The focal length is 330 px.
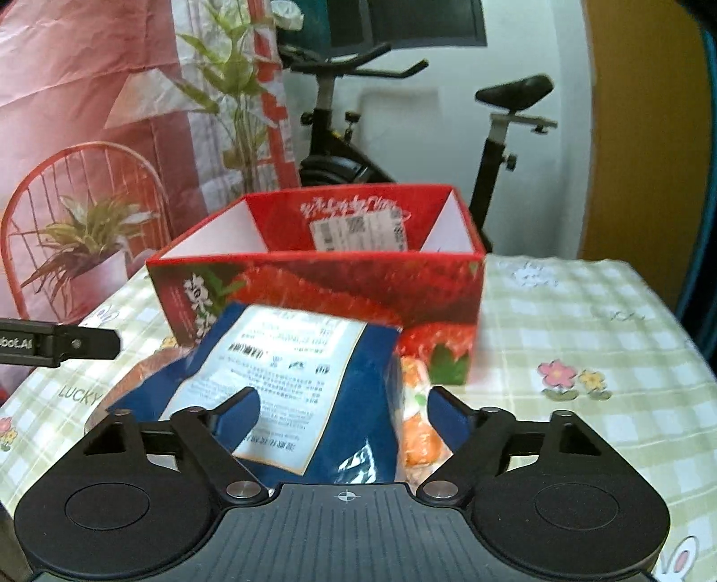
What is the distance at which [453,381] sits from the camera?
0.928 feet

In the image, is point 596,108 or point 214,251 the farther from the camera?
point 596,108

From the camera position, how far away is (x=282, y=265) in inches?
9.88

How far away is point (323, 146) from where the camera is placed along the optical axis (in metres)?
1.063

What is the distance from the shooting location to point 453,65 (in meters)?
0.929

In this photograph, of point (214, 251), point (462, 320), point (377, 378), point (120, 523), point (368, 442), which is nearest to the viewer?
point (120, 523)

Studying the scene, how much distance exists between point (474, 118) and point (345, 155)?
20.11 inches

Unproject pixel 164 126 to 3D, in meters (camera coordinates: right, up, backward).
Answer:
(-0.405, 0.423, -0.591)

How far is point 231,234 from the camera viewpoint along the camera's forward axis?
0.423 meters

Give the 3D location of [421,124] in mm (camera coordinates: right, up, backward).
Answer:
(298, 723, -1112)

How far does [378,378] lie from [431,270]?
0.092m

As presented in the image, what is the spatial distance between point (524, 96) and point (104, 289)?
43.12 inches

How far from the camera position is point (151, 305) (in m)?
0.473

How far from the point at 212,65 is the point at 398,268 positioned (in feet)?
2.691

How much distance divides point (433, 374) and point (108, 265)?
648 millimetres

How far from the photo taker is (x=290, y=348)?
20.1cm

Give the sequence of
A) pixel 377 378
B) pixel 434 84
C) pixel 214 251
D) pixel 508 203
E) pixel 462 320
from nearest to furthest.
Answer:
pixel 377 378 < pixel 462 320 < pixel 214 251 < pixel 434 84 < pixel 508 203

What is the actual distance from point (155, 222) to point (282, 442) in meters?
0.699

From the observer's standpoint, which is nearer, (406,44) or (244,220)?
(244,220)

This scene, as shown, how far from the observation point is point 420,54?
0.956 meters

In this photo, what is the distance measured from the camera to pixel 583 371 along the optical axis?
0.873 ft

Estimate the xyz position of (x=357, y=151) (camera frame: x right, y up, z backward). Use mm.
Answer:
(48, 540, -1032)

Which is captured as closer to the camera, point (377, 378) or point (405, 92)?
point (377, 378)
